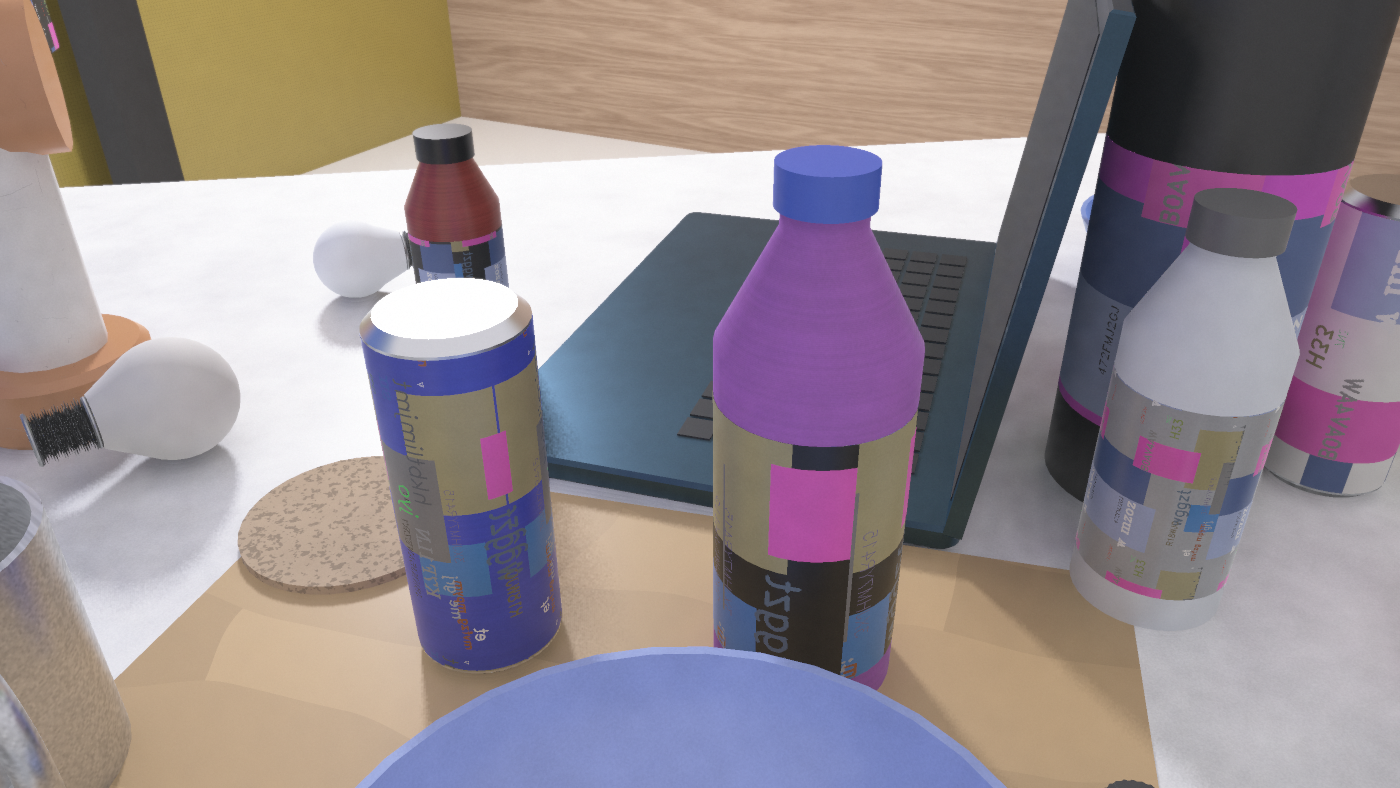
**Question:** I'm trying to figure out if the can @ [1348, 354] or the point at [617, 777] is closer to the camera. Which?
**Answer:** point at [617, 777]

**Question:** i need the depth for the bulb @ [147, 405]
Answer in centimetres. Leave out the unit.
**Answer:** 45.2

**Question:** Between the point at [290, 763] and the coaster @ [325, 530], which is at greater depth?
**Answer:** coaster @ [325, 530]

